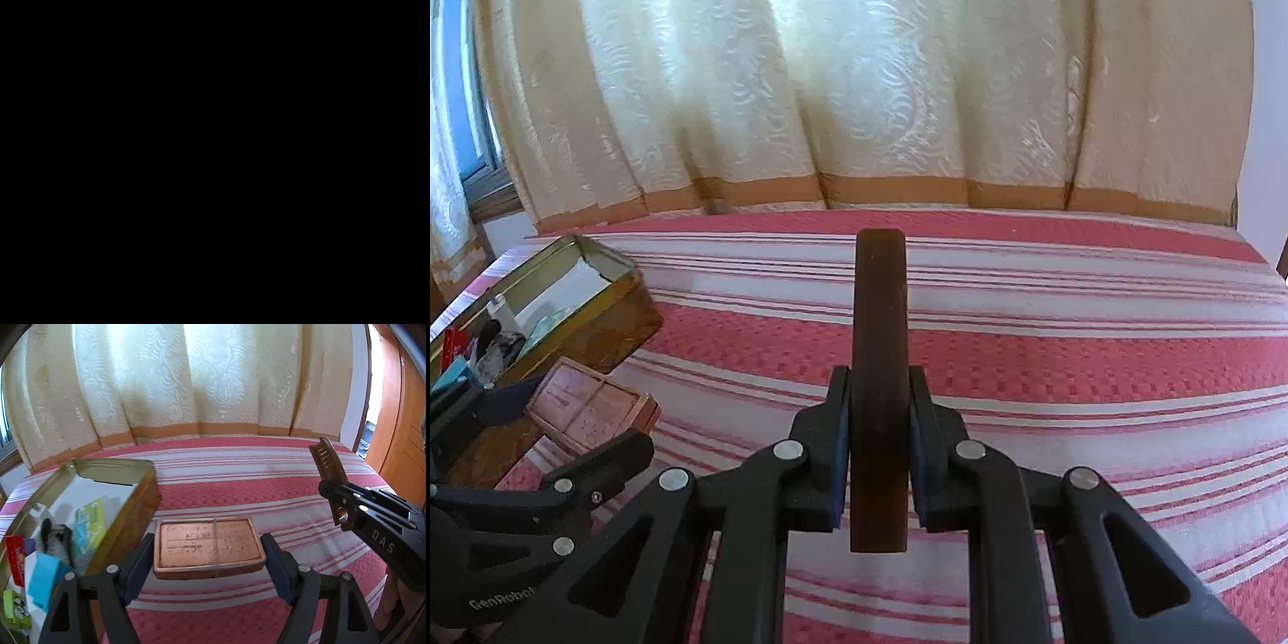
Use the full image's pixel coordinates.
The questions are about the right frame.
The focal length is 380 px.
I'm curious how wide the dark brown comb located at (879,380) is. Roughly is fine. Answer in a sentence. -> It's about 16 millimetres across.
